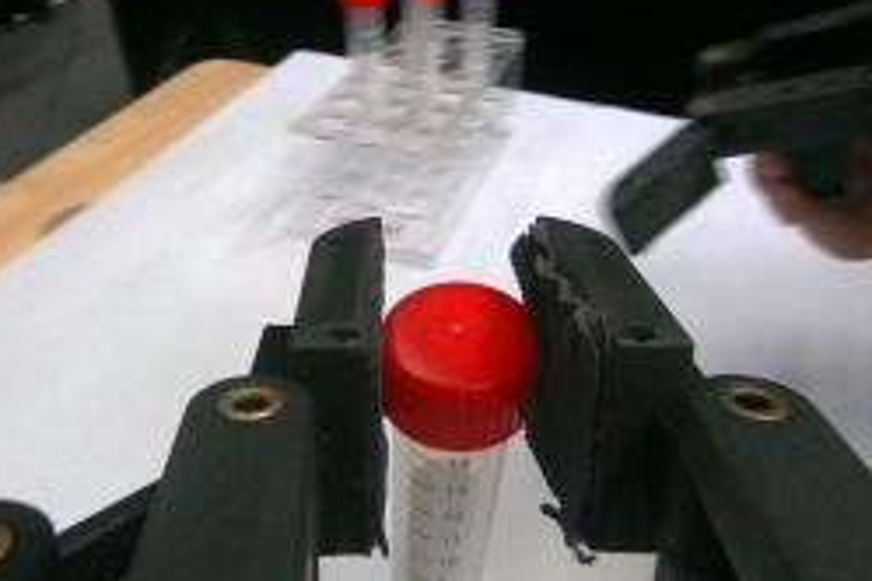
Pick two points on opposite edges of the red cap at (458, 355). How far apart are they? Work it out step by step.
Physical size ≈ 2.0 cm
Endpoints: (458, 285), (458, 449)
Size in the image = 449 - 285 = 164 px
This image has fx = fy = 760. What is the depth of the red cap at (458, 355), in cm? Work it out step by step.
Depth = focal length × physical size / size in the image = 760 × 2.0 / 164 = 9.3 cm
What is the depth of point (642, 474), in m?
0.08
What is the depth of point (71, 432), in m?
0.33
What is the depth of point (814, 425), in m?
0.07
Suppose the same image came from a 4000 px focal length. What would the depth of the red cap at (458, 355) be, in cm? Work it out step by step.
Depth = focal length × physical size / size in the image = 4000 × 2.0 / 164 = 48.8 cm
